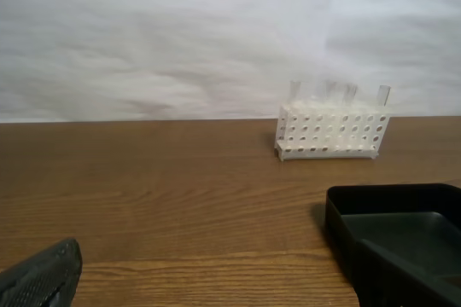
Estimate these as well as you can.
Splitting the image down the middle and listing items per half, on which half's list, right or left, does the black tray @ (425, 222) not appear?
left
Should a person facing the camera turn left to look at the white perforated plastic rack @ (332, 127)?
yes
